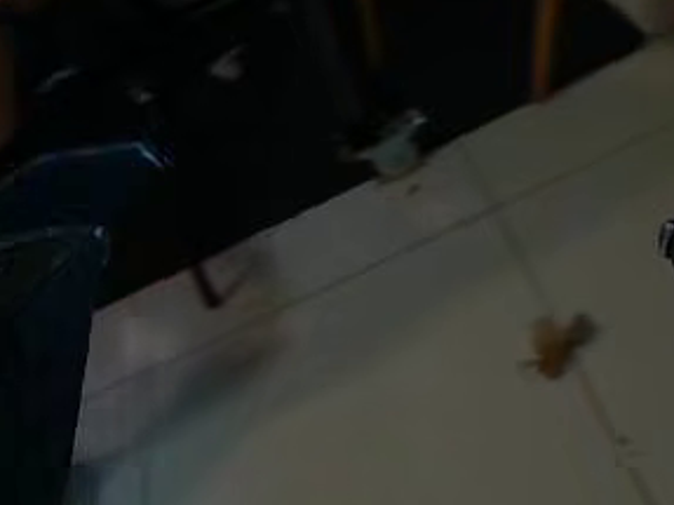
is the point at column 48, row 290 nearer to camera compared to the small scrap at pixel column 567, row 344
yes
Depth comparison between the point at column 69, row 297 and the point at column 600, row 438: which is farther?
point at column 600, row 438
As seen in the photo, which lies farther from the camera: the point at column 78, row 285 or the point at column 600, row 325?
point at column 600, row 325
